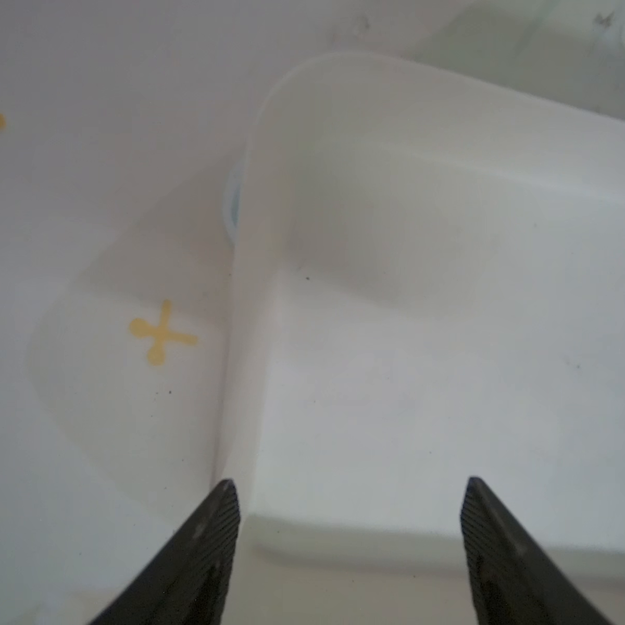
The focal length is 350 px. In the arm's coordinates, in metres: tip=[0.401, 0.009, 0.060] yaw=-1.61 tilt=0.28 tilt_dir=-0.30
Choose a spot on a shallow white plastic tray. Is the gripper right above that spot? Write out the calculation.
Shallow white plastic tray: at (547, 298)
Where the gripper would land: (346, 416)
Error right in the image ≈ 0.078 m
Error up in the image ≈ 0.043 m
Image right, in the arm's axes = (cos(yaw), sin(yaw)) = (cos(-1.61), sin(-1.61)) = (-0.039, -0.999)
Image up, in the arm's axes = (-sin(yaw), cos(yaw)) = (0.999, -0.039)
Move = error right × image right + error up × image up = 0.078 × (-0.039, -0.999) + 0.043 × (0.999, -0.039) = (0.040, -0.080) m
Goal = tip + move = (0.401, 0.009) + (0.040, -0.080) = (0.441, -0.071) m
Distance to move = √(0.040² + (-0.080)²) = 0.089 m
Lined up (within 0.02 m)? 0.089 ≥ 0.02, so no
